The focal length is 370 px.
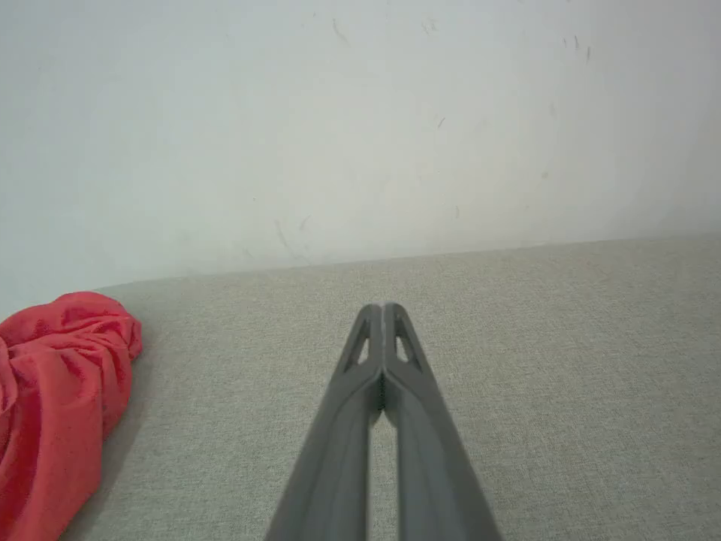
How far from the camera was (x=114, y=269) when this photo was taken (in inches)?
23.69

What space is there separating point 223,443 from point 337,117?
38.0cm

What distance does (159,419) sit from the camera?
26.9 cm

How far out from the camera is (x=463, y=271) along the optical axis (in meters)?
0.387

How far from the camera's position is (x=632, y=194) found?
1.720 feet

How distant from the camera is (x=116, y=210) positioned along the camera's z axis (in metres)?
0.543

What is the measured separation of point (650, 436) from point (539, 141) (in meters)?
0.395

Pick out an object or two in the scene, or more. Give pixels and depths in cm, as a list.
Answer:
- red garment [14, 421]: 21.9 cm

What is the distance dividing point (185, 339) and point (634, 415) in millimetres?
351

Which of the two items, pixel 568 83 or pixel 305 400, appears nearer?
pixel 305 400

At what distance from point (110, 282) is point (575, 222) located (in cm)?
74.0

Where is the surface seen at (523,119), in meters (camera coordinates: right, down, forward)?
(0.213, -0.198, 0.464)

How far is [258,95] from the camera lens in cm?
45.3

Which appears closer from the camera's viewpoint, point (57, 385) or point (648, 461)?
point (648, 461)

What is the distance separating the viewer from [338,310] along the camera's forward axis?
1.150 ft

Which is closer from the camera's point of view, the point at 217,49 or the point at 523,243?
the point at 217,49

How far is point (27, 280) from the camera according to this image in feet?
2.014

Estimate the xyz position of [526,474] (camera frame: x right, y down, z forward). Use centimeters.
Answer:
(9.3, 11.5, 20.1)
